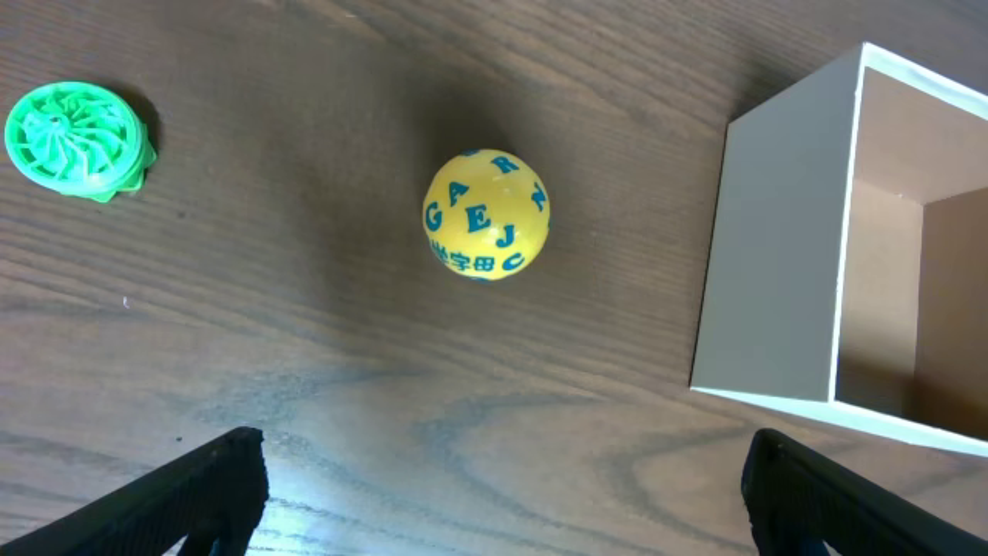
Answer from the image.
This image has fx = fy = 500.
the green ridged toy horizontal side vs hand	Left.
the smooth yellow ball distance along gripper axis	5.9in.
jaw alignment to the smooth yellow ball	Left: 0.2in, up: 0.0in.
the green ridged toy distance from viewpoint	8.8in.
